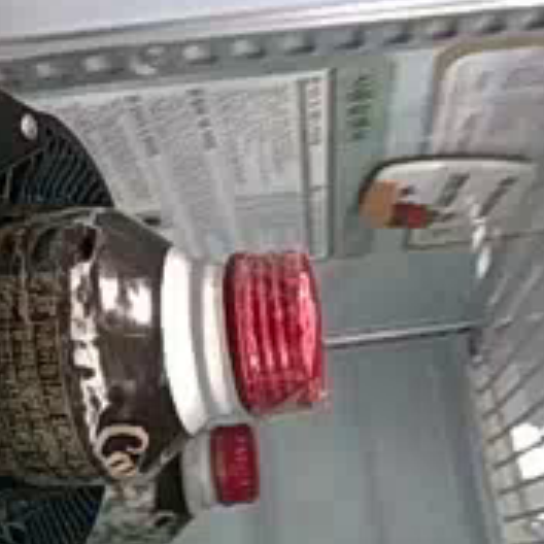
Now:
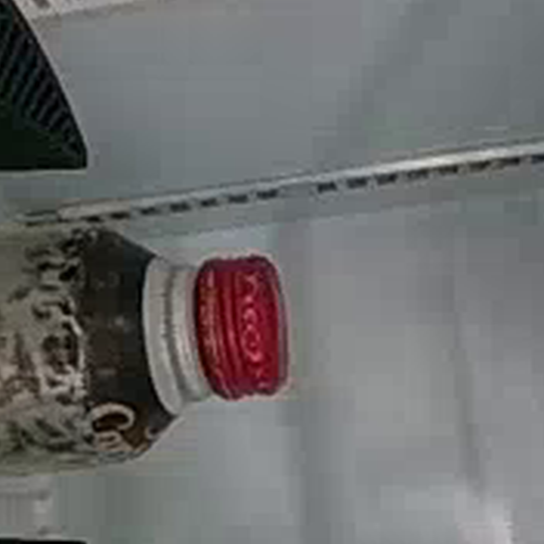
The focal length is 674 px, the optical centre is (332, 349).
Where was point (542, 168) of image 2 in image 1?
[422, 343]
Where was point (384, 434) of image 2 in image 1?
[318, 527]
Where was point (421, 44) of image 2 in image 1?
[339, 286]
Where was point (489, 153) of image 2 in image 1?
[385, 333]
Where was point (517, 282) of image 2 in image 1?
[410, 418]
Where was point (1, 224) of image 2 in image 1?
hidden
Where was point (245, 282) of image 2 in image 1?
[240, 438]
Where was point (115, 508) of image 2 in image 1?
out of view
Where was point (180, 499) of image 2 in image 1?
out of view
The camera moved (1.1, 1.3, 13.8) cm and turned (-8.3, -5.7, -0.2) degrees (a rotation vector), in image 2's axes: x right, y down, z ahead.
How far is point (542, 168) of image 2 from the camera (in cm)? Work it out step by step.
In image 1: (422, 343)
Lens distortion: small
With the camera's turn undone = (422, 343) rotated by (8.3, 5.7, 0.2) degrees = (493, 244)
Parallax in y = 244 - 168 = 76 px
Pixels from centre = 244 - 349 = -105 px
Depth = (focal length * move down - pixels from centre * move ahead) / parallax = (674 * 1.3 - (-105) * 13.8) / 76 = (876.2 - (-1449)) / 76 = 2325.2 / 76 = 30.6 cm
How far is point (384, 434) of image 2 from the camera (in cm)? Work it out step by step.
In image 1: (318, 527)
Lens distortion: small
With the camera's turn undone = (318, 527) rotated by (8.3, 5.7, 0.2) degrees = (384, 426)
Parallax in y = 426 - 434 = -8 px, too small to triangulate
Estimated depth: about 32.0 cm
